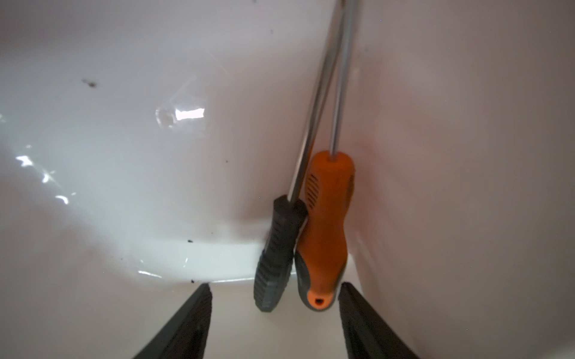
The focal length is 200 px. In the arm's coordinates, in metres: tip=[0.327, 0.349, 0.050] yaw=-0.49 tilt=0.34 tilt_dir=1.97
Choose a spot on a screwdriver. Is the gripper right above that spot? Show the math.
Screwdriver: at (322, 247)
Spot straight below the gripper: (287, 276)
Gap right in the picture ≈ 0.017 m
Gap up in the picture ≈ 0.021 m
Picture right, in the arm's axes = (cos(yaw), sin(yaw)) = (cos(-0.49), sin(-0.49)) = (0.882, -0.471)
Picture up, in the arm's axes = (-sin(yaw), cos(yaw)) = (0.471, 0.882)
Move = gap right × picture right + gap up × picture up = 0.017 × (0.882, -0.471) + 0.021 × (0.471, 0.882) = (0.025, 0.011) m
New position = tip + move = (0.327, 0.349) + (0.025, 0.011) = (0.352, 0.360) m
Length of the move = √(0.025² + 0.011²) = 0.027 m
Lined up (within 0.02 m)? 0.027 ≥ 0.02, so no
